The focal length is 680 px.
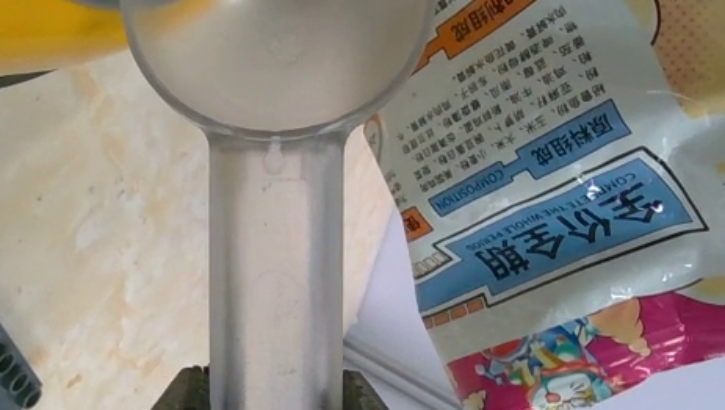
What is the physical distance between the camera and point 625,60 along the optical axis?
187 mm

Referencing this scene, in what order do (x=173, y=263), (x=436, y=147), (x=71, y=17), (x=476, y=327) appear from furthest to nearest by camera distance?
(x=173, y=263) > (x=476, y=327) > (x=436, y=147) > (x=71, y=17)

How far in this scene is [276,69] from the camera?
111 millimetres

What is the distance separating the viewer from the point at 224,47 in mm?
110

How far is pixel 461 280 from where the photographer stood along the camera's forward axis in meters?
0.238

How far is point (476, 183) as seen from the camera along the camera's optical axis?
0.219 meters

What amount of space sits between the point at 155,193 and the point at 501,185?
0.146m

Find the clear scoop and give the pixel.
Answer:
(277, 38)

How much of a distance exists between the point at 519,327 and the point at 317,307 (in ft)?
0.443

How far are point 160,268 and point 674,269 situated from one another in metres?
0.219

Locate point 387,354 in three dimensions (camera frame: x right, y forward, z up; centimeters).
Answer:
(3.4, 96.2, -21.5)

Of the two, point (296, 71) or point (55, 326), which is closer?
point (296, 71)

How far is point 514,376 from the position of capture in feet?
0.783

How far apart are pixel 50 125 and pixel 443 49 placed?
0.396 ft

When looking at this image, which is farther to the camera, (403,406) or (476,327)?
(403,406)

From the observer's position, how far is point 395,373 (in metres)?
0.959

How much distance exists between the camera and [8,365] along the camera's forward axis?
8.59 inches

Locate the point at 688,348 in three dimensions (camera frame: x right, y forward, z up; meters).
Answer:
(0.100, 0.215, -0.045)
